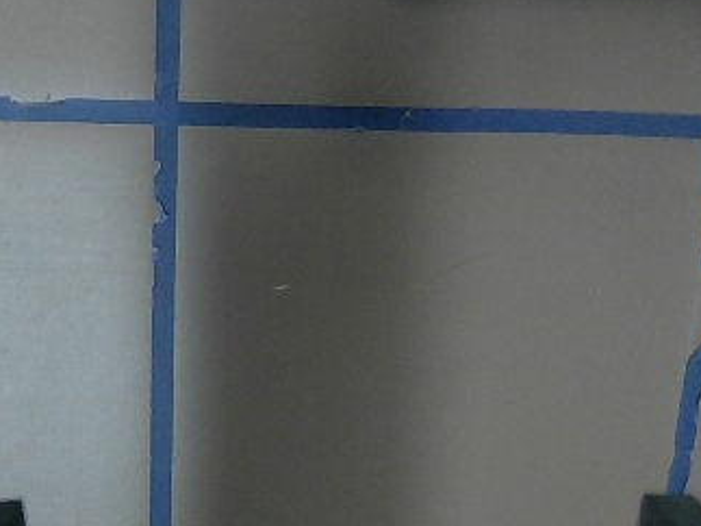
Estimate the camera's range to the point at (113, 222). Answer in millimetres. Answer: ~417 millimetres
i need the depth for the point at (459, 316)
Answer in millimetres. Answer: ~449 millimetres
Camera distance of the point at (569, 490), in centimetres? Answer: ~47.7 centimetres
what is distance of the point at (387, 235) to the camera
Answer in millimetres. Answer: ~436 millimetres
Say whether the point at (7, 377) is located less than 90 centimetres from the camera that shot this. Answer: yes
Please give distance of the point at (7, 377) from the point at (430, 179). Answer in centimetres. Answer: ~20.0 centimetres
